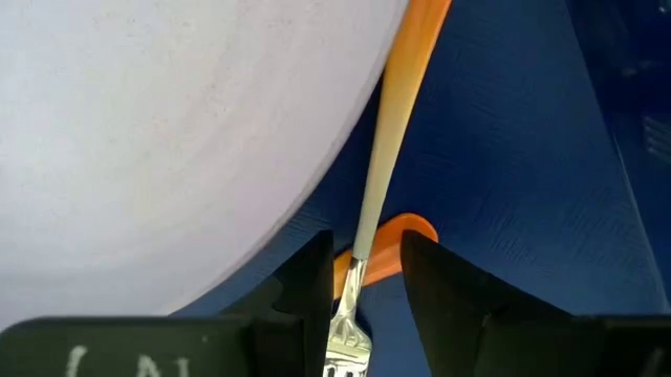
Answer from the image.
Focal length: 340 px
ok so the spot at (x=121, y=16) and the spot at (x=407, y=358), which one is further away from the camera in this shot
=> The spot at (x=407, y=358).
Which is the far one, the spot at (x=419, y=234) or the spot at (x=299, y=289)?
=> The spot at (x=419, y=234).
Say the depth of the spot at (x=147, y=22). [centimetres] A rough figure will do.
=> Around 9 cm.
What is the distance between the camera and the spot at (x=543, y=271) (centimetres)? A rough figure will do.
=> Around 11 cm.
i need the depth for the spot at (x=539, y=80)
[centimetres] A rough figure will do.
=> Around 9 cm.
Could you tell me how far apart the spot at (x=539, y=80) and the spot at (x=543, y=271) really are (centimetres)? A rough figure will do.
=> Around 6 cm.
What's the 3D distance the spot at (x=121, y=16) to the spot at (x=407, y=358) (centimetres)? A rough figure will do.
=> Around 15 cm.
